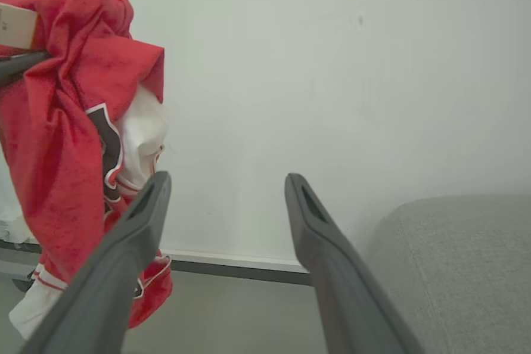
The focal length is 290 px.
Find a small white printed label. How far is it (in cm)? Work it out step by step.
Location: (6, 22)
Edge pixels: (1, 44), (9, 5)
Size in pixels = √((9 - 1)² + (44 - 5)²) = 40 px
Real size ≈ 2.4 cm
Depth = focal length · real size / size in pixels = 290 · 2.4 / 40 = 17.4 cm
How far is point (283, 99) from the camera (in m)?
0.567
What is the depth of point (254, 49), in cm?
54.5
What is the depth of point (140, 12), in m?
0.575
